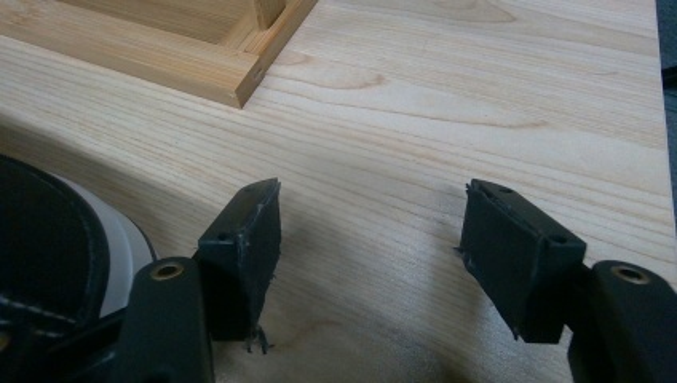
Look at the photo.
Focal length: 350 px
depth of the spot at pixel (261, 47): 14.0 cm
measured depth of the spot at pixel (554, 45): 15.5 cm
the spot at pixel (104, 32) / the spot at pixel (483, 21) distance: 16.9 cm
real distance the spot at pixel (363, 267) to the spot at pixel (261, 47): 9.7 cm
